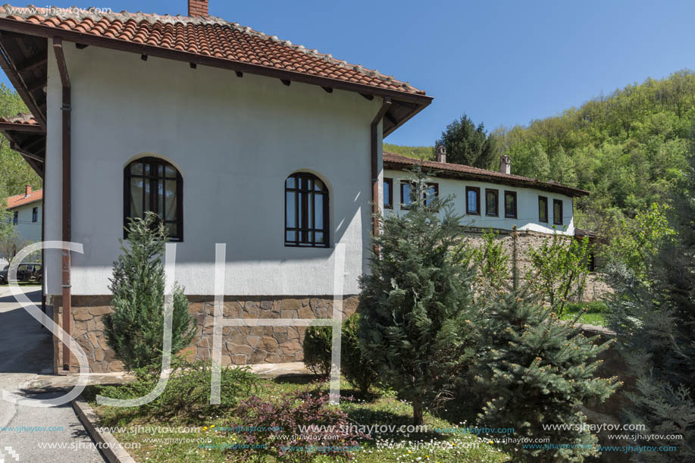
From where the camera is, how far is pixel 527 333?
3568 millimetres

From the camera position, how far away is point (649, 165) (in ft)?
120

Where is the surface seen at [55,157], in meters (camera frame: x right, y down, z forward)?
(-4.74, -1.19, 7.11)

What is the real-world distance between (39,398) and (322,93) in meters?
7.06

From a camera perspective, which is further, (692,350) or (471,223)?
(471,223)

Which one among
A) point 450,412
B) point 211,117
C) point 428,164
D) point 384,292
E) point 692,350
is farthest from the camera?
point 428,164

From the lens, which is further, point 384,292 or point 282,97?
point 282,97

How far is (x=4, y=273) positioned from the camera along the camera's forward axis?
34.5 meters

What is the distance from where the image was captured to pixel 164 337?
586 cm

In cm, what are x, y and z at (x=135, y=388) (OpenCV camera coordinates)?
(-265, 196, 545)

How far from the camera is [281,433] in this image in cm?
399

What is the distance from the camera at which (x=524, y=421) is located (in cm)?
350

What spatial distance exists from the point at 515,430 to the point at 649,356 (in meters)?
1.18

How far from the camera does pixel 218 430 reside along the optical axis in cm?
487

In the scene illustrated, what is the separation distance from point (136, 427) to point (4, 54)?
633 centimetres

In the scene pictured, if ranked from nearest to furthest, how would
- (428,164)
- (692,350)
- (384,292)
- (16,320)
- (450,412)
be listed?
1. (692,350)
2. (384,292)
3. (450,412)
4. (16,320)
5. (428,164)

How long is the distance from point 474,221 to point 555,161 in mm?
45146

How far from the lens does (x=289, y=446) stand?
3.95 metres

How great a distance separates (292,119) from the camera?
880 cm

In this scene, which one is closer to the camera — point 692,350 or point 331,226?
point 692,350

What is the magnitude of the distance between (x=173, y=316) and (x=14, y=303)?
18.7 m

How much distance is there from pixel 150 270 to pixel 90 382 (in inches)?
88.3

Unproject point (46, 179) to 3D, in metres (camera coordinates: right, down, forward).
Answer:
(-4.80, -0.82, 6.98)
